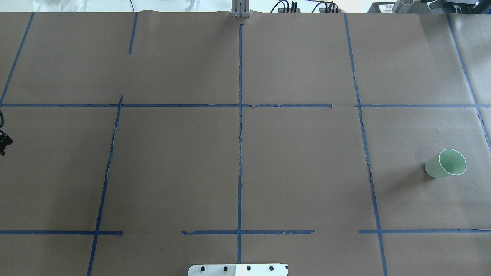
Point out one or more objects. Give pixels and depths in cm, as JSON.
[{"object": "green plastic cup", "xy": [448, 162], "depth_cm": 79.6}, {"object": "small metal cup", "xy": [401, 6], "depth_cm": 107.6}, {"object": "aluminium frame post", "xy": [239, 8], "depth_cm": 99.0}]
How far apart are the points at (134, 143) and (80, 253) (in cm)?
33.7
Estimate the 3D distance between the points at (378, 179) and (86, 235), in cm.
86.1
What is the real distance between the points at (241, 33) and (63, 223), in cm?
84.4
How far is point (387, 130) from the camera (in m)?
0.869
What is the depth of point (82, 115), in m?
0.885
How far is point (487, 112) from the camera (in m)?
0.897
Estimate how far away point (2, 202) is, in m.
0.771
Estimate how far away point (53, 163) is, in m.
0.823
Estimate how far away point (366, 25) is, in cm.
102.2
